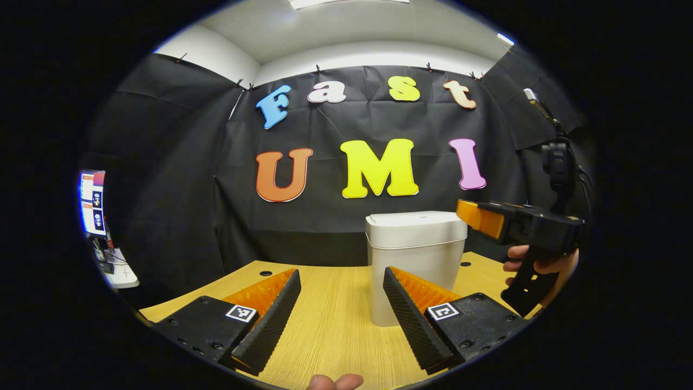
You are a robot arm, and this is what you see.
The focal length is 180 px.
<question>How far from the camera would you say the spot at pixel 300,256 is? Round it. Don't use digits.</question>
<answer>Seventy-six centimetres</answer>
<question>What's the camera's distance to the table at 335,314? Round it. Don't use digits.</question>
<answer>Thirty-five centimetres</answer>
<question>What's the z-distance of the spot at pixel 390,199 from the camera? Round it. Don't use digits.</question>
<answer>Seventy-five centimetres</answer>
